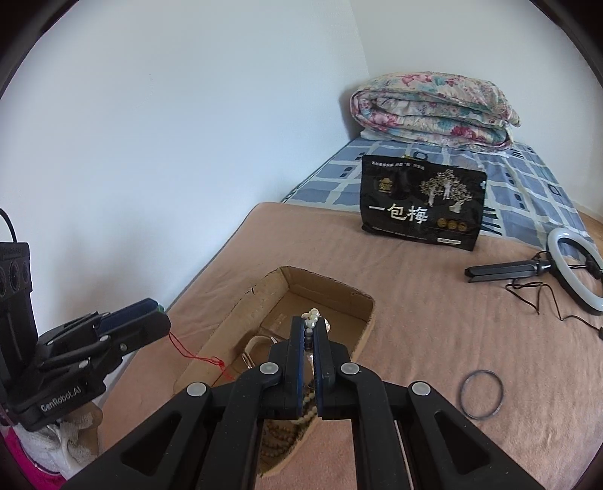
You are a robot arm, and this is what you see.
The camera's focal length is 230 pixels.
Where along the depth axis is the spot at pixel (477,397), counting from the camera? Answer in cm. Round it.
19cm
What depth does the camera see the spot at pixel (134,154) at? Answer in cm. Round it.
31cm
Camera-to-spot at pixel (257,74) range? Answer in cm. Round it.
47cm
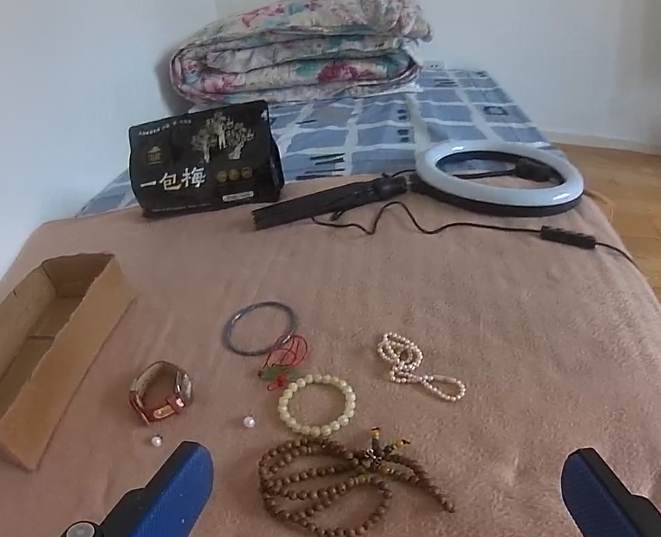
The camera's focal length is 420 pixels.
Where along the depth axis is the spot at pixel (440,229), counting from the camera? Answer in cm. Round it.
50cm
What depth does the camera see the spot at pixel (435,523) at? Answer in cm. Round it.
23cm
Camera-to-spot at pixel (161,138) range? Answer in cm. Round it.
60cm
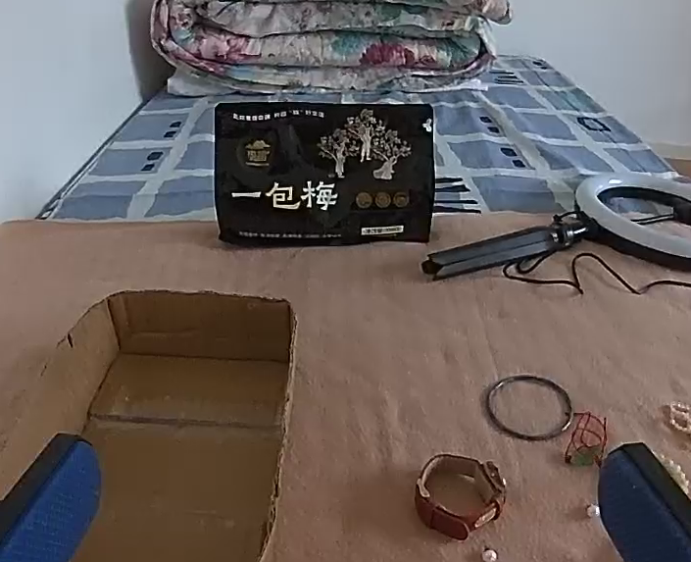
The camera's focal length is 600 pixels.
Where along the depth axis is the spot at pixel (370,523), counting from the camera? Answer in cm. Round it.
37cm
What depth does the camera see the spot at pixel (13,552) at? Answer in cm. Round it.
8cm
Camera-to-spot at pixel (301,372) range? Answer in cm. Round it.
49cm
